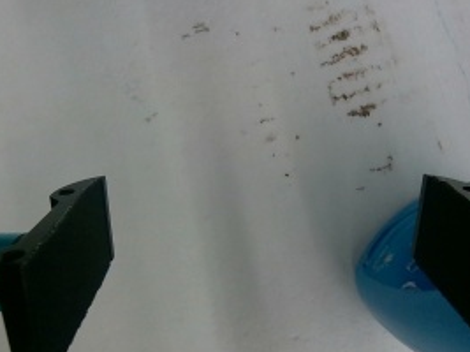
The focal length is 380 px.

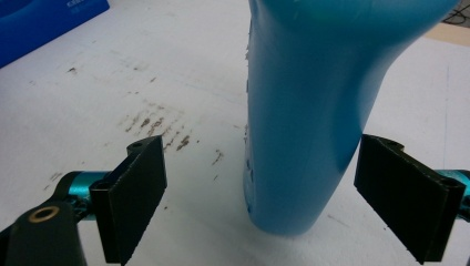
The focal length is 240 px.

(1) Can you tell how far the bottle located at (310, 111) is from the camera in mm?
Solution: 78 millimetres
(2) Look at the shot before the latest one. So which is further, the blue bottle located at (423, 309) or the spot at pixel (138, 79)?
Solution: The spot at pixel (138, 79)
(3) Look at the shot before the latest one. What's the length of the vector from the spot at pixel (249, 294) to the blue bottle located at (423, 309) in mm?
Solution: 91 millimetres
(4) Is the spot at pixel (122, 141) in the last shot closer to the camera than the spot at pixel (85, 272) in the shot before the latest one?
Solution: No
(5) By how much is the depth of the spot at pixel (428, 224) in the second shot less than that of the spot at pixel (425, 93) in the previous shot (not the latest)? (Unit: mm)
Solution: 153 millimetres
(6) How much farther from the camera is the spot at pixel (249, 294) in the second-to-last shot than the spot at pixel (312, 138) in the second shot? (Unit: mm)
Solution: 122 millimetres
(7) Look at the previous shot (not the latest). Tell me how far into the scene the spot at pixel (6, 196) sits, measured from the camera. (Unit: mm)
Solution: 208 millimetres
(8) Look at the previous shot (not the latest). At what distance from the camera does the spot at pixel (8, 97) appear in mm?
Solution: 212 millimetres
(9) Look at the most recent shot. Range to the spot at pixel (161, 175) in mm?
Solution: 102 millimetres
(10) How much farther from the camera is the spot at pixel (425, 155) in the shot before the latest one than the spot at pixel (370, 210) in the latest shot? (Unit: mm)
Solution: 54 millimetres
